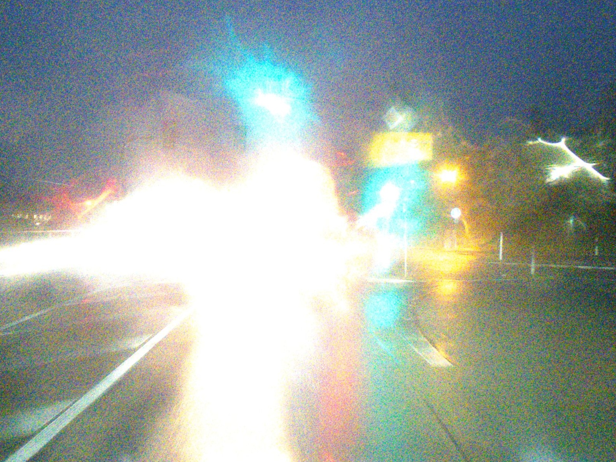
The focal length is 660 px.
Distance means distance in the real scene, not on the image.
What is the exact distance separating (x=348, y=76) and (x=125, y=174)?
15.7m

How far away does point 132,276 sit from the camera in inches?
721

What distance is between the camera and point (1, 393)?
6.00m

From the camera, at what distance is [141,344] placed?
8319mm

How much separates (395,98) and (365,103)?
1.06 metres

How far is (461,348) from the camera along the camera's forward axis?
8341mm

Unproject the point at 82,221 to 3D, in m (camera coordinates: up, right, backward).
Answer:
(0.61, -15.46, -45.33)

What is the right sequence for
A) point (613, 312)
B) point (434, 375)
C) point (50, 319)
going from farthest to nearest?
point (613, 312) > point (50, 319) > point (434, 375)

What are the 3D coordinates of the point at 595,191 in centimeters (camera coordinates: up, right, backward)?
(249, 1933, -4427)

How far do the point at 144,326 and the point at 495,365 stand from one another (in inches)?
210

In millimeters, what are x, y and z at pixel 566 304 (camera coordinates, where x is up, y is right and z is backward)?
(-1362, 5026, -12825)

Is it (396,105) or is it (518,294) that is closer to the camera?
(518,294)

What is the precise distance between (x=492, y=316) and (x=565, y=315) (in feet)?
4.01

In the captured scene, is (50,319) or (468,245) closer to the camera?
(50,319)

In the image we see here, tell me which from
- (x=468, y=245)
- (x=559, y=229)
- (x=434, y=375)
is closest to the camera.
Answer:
(x=434, y=375)

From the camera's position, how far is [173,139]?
33.9 meters

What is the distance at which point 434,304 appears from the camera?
13.0 meters

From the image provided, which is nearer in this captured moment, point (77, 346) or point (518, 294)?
point (77, 346)

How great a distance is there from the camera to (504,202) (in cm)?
5119

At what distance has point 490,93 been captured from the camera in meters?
22.2

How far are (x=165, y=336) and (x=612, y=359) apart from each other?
5709 millimetres

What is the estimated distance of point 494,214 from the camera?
50.4 m

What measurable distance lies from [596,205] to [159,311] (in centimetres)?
3800
